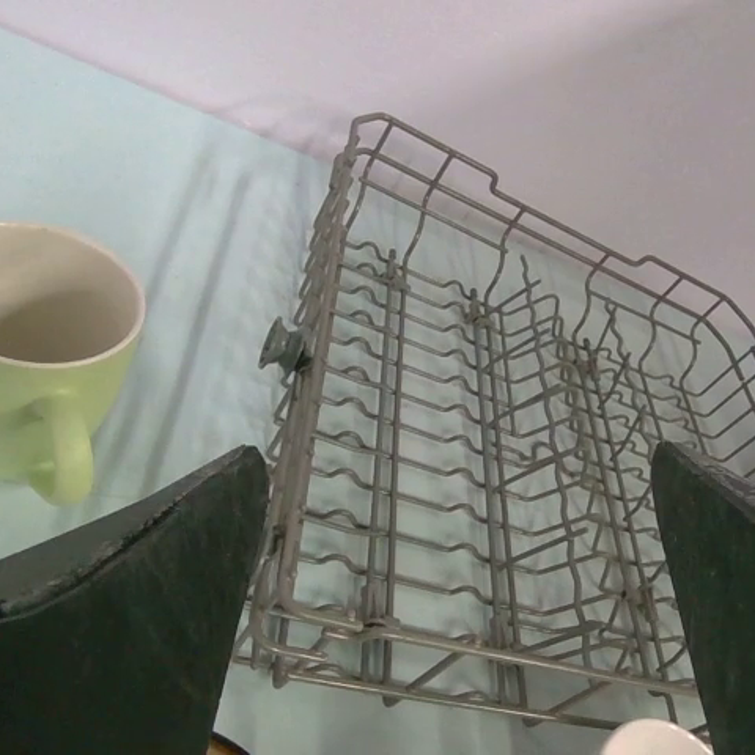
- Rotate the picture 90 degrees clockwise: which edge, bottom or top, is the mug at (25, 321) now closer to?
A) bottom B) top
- B) top
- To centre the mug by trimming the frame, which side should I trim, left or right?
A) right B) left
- A) right
